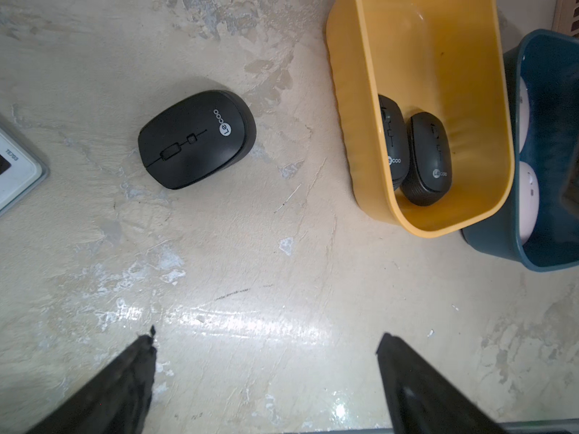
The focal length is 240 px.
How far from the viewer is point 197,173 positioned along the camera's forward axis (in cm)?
18.7

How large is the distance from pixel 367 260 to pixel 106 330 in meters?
0.25

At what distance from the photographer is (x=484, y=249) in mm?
312

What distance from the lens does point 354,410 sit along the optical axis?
280 millimetres

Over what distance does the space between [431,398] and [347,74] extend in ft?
0.72

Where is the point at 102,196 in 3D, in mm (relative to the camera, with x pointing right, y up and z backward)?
(-148, 15, -182)

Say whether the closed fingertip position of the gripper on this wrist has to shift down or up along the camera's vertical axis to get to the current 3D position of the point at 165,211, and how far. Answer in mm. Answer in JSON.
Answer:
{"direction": "up", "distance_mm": 52}

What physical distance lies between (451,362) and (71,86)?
0.49 m

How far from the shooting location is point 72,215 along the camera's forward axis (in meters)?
0.17

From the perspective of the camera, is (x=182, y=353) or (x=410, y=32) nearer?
(x=182, y=353)

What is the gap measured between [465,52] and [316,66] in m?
0.16

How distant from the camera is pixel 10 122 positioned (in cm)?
15.8

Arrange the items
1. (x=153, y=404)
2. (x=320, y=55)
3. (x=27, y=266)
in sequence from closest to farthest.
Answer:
(x=27, y=266)
(x=153, y=404)
(x=320, y=55)

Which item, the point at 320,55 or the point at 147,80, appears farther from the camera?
the point at 320,55

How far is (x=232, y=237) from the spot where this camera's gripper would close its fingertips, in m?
0.14

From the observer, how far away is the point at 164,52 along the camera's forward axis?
19.5 centimetres

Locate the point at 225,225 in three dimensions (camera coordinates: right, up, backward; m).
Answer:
(-0.059, -0.007, -0.219)

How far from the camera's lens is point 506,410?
1.251 feet

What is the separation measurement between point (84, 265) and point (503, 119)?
0.40 metres

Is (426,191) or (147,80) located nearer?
(147,80)

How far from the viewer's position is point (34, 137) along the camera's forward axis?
164 millimetres

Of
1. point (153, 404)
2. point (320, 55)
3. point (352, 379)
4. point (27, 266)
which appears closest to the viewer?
point (27, 266)

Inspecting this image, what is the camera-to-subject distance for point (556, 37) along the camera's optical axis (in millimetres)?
266

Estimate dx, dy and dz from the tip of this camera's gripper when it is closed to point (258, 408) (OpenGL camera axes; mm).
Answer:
(-25, -125, -142)

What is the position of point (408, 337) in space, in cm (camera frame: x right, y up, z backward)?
(14.1, -13.5, -30.5)

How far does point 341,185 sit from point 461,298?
0.23 meters

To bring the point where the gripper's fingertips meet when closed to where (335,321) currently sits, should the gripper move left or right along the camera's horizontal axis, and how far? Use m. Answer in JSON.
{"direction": "right", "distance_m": 0.054}
